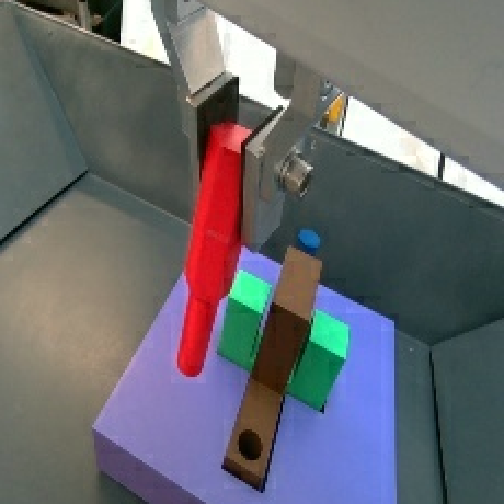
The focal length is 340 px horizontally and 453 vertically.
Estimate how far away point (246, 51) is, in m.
0.507
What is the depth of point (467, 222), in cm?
39.4
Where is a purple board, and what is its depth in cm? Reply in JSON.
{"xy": [163, 434], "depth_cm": 26.3}
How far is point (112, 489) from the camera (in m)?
0.285
